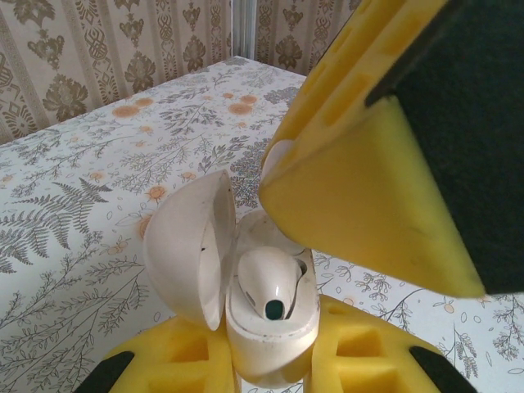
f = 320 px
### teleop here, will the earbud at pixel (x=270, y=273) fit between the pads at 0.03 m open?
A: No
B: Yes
B

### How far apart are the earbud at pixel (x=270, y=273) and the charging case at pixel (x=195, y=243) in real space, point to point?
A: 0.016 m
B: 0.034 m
A

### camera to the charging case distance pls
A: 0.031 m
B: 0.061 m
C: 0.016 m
B

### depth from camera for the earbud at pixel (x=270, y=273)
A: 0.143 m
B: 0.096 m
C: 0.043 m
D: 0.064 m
D

